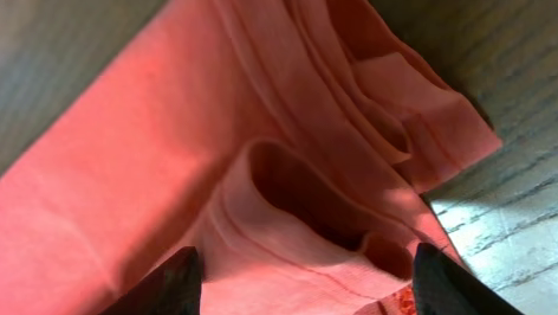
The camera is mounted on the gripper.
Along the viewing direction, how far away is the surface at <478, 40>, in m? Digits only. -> 0.088
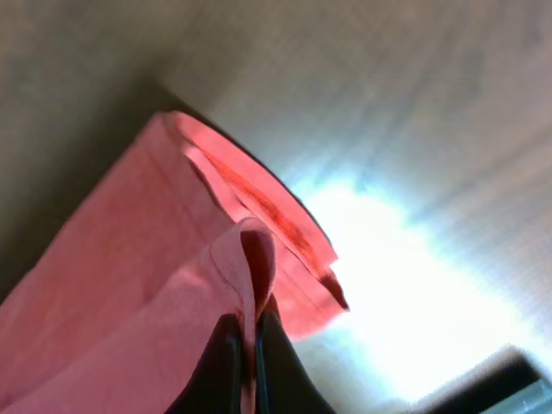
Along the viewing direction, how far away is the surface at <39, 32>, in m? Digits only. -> 0.165
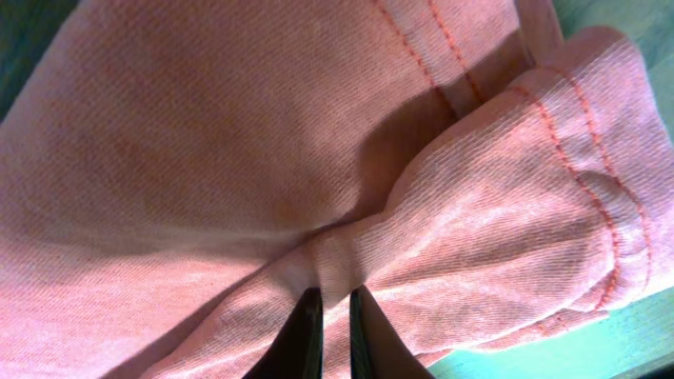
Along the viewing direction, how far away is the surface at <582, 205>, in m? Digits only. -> 0.085
